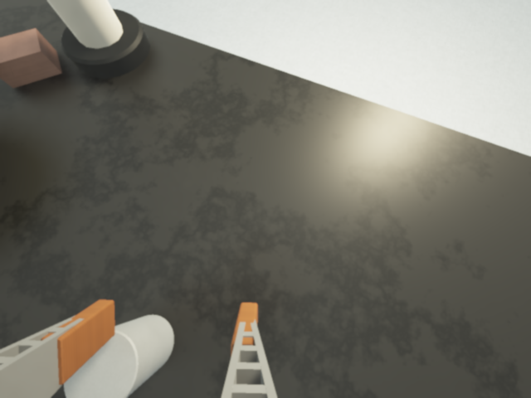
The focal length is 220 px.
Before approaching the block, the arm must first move 20.3 cm to the left and 20.5 cm up.
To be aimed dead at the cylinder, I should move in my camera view down.
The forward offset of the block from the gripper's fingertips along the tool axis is 11.9 cm.
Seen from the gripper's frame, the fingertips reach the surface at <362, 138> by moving 14.7 cm to the right, 12.2 cm up and 12.1 cm forward.
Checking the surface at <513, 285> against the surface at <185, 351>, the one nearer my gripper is the surface at <185, 351>.
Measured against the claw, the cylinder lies left.
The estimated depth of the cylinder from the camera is 11.9 cm.
